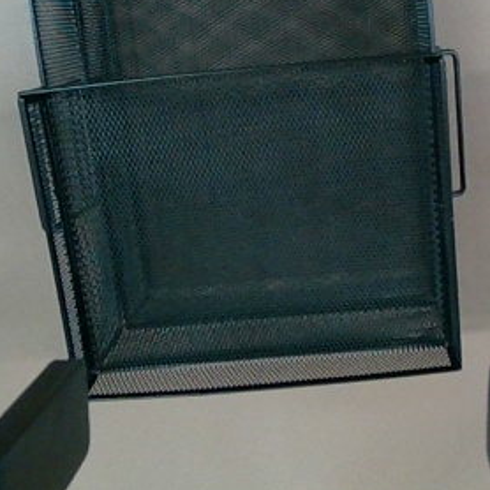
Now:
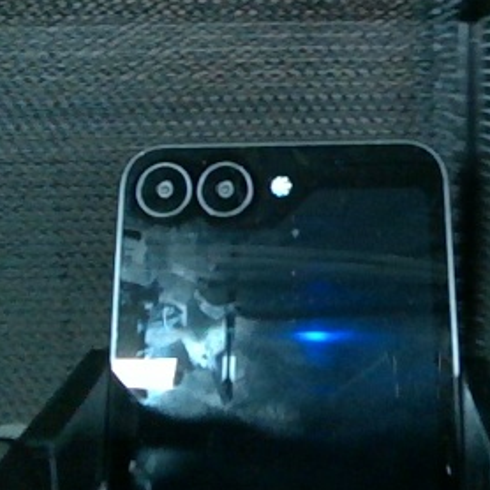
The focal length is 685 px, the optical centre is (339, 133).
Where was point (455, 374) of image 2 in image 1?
on the gripper
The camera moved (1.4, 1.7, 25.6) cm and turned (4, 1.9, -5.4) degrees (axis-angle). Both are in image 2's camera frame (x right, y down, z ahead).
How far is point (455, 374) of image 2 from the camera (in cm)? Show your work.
Same point in image 1: it moves with the camera, so can't triangulate
Estimated depth ≈ 14.3 cm
